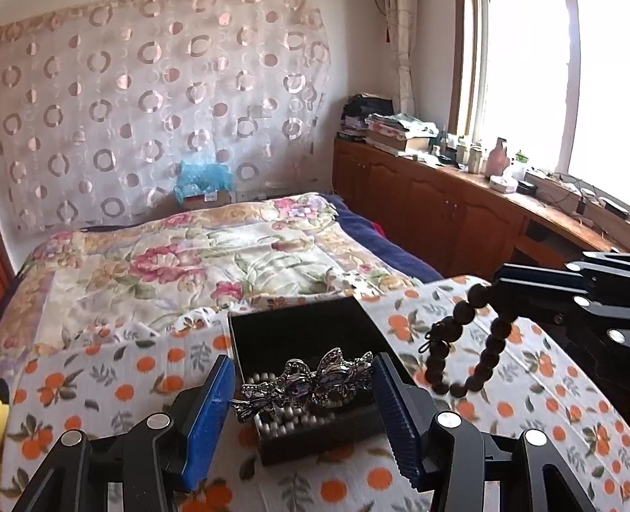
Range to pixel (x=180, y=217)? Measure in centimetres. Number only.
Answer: 126.4
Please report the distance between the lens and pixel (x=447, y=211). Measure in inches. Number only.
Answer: 57.7
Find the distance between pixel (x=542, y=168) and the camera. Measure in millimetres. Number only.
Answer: 1356
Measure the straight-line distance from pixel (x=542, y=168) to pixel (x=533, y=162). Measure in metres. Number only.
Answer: 0.071
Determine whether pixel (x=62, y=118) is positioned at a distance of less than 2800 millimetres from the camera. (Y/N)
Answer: Y
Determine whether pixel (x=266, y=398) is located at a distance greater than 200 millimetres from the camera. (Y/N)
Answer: N
